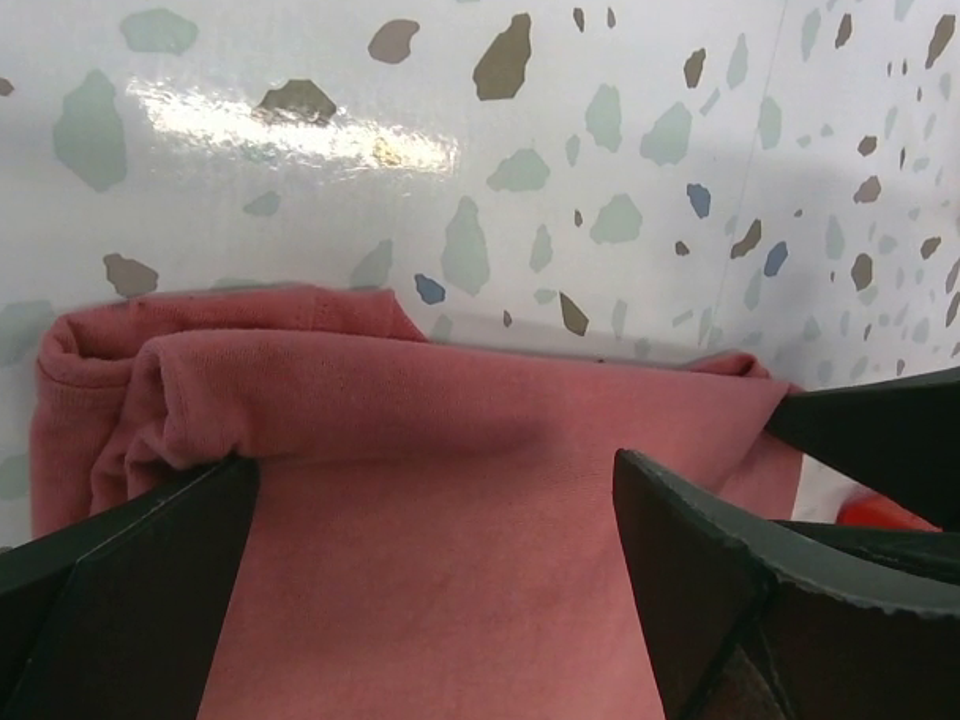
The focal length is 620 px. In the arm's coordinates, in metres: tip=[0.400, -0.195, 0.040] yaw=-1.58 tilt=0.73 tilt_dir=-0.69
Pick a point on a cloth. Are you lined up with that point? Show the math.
Cloth: pixel (431, 583)
Going straight down, the gripper lands at: (416, 449)
Error right in the image ~ 0.005 m
Error up in the image ~ -0.044 m
Image right, in the arm's axes = (cos(yaw), sin(yaw)) = (cos(-1.58), sin(-1.58)) = (-0.009, -1.000)
Image up, in the arm's axes = (-sin(yaw), cos(yaw)) = (1.000, -0.009)
Move = error right * image right + error up * image up = 0.005 * (-0.009, -1.000) + (-0.044) * (1.000, -0.009) = (-0.044, -0.005) m
New position = tip + move = (0.400, -0.195) + (-0.044, -0.005) = (0.356, -0.200) m
Distance to move = sqrt((-0.044)**2 + (-0.005)**2) = 0.044 m
Lined up (within 0.02 m)? 0.044 >= 0.02, so no
